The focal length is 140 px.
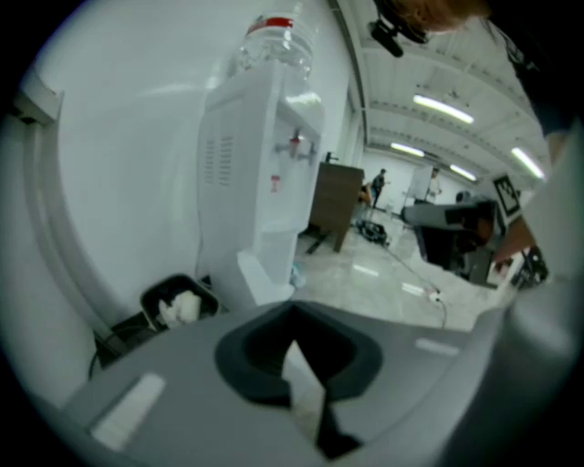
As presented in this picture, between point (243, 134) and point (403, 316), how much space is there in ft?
3.686

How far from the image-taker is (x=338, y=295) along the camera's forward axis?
759 mm

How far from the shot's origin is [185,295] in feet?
1.151

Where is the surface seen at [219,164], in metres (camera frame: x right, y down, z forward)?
(-0.185, -0.174, 0.304)

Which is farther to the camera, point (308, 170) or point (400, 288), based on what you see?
point (400, 288)

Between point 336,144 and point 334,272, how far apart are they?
1617mm

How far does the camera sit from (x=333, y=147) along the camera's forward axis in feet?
5.053

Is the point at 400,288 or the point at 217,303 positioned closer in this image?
the point at 217,303

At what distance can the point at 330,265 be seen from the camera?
3.368 ft

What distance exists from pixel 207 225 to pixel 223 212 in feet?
0.396

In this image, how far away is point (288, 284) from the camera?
0.699 metres

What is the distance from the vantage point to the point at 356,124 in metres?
2.698

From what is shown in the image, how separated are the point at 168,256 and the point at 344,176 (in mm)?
1195

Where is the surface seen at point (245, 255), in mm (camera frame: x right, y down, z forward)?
(-112, 55, 321)

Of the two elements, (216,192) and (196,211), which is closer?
(216,192)

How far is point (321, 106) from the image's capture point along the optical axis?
1.102 feet

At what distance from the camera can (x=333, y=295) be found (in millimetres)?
748
